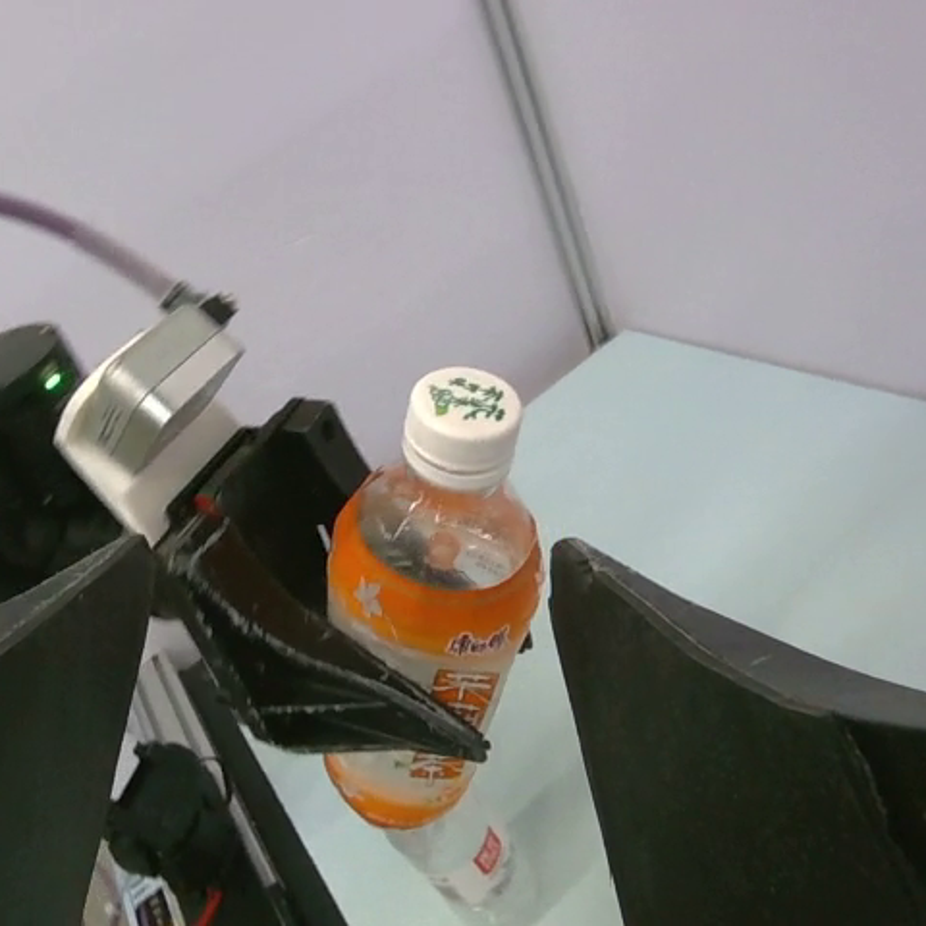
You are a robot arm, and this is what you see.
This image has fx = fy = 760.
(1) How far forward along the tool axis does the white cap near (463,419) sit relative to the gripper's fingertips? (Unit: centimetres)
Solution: About 5.4 cm along the axis.
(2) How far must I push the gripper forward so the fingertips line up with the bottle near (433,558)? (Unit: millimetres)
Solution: Approx. 35 mm.
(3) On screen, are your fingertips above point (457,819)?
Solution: Yes.
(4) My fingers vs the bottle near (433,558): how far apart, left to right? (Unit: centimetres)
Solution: Estimate: 2.4 cm to the right.
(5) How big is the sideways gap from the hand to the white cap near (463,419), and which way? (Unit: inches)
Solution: About 1.2 in to the right, I think.
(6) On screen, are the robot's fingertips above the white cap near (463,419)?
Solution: No.
